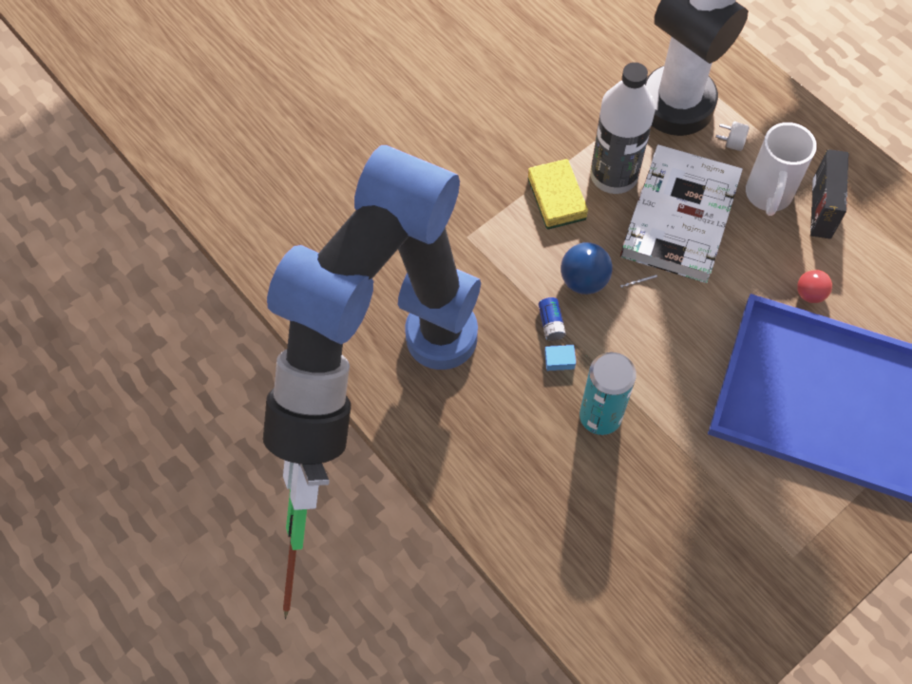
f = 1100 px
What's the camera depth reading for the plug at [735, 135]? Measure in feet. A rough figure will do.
5 feet
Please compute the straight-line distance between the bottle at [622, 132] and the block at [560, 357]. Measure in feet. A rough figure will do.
1 foot
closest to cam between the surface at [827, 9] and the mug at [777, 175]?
the mug at [777, 175]
